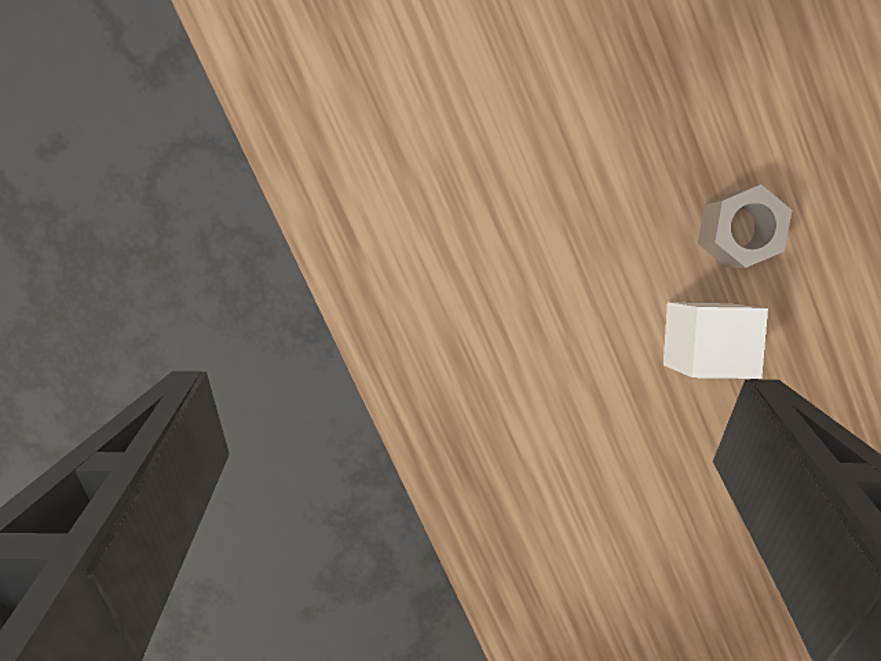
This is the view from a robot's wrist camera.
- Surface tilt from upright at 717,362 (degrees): 90°
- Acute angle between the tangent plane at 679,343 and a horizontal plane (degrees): 90°
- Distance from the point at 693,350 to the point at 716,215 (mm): 50 mm
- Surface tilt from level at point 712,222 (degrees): 88°
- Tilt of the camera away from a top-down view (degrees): 7°
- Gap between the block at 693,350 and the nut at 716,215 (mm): 14 mm
